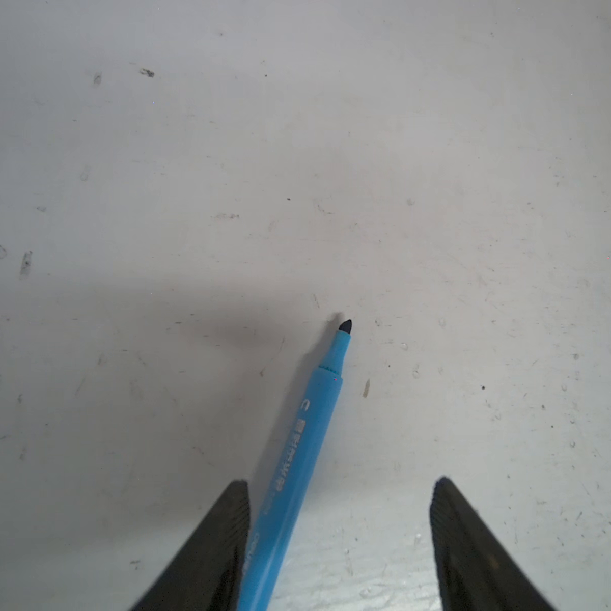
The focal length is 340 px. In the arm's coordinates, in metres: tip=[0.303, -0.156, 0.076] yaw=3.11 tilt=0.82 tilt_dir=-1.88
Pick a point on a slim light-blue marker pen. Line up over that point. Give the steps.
Slim light-blue marker pen: at (302, 448)
Spot straight below the gripper: (303, 467)
Error right in the image: about 0.000 m
Error up in the image: about 0.007 m
Image right, in the arm's axes = (cos(yaw), sin(yaw)) = (cos(3.11), sin(3.11)) = (-1.000, 0.032)
Image up, in the arm's axes = (-sin(yaw), cos(yaw)) = (-0.032, -1.000)
Move = error right * image right + error up * image up = 0.000 * (-1.000, 0.032) + 0.007 * (-0.032, -1.000) = (0.000, -0.007) m
Target = tip + move = (0.303, -0.156) + (0.000, -0.007) = (0.303, -0.163) m
Distance to move = sqrt(0.000^2 + (-0.007)^2) = 0.007 m
Lined up to begin with (within 0.02 m)? 0.007 < 0.02, so yes
